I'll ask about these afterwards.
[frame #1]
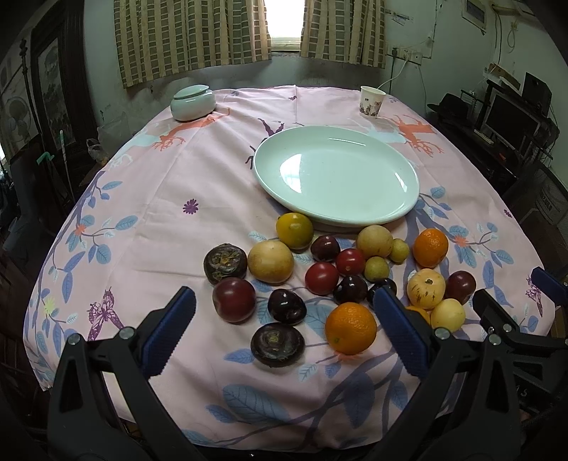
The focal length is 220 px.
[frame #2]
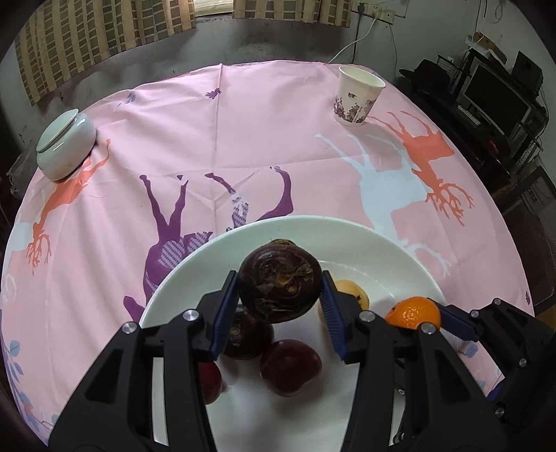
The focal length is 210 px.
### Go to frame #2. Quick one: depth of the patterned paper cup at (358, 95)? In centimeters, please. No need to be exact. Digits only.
24

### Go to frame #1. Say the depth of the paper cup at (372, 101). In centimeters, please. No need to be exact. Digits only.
48

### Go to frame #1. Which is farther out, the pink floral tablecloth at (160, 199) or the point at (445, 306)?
pink floral tablecloth at (160, 199)

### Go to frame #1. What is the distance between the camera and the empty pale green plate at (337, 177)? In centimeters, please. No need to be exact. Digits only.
32

